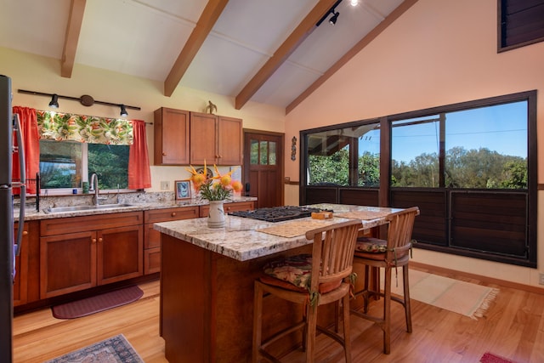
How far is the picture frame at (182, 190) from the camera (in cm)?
419.5
